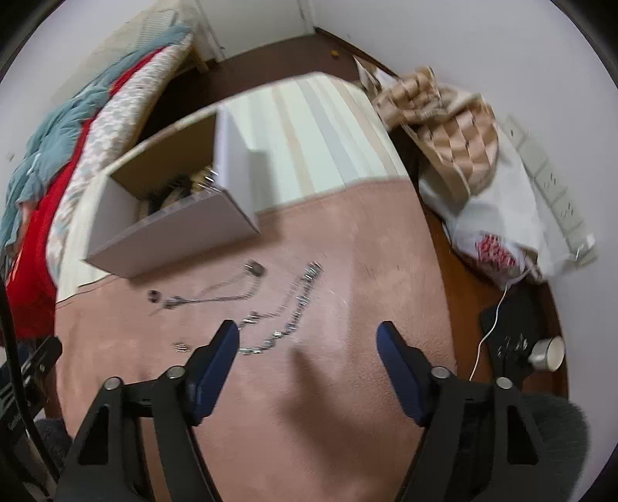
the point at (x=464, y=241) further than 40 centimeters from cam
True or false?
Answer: True.
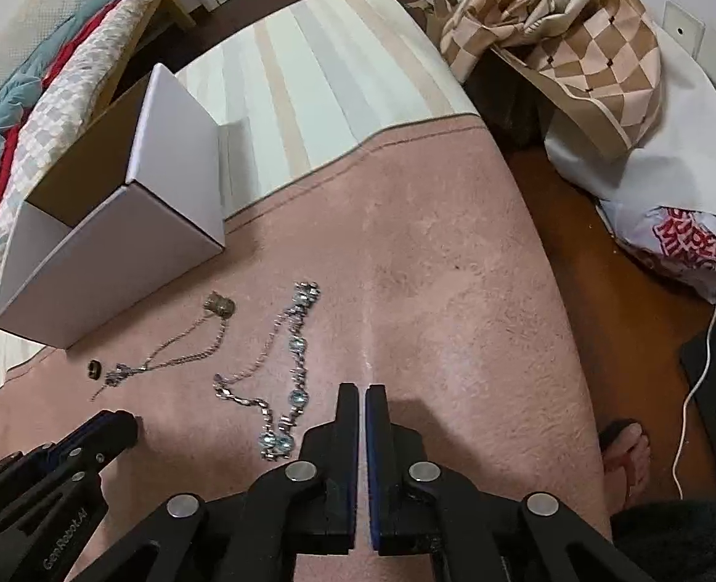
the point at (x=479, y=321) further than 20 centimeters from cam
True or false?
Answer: False.
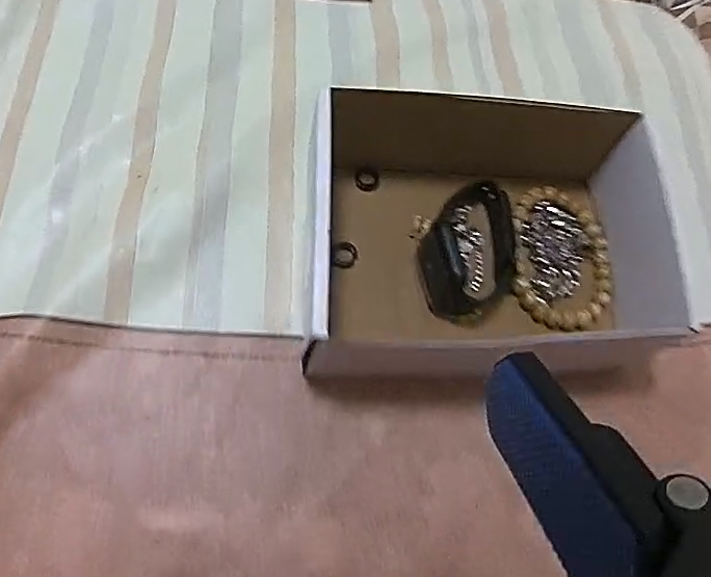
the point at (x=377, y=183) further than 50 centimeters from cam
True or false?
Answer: False.
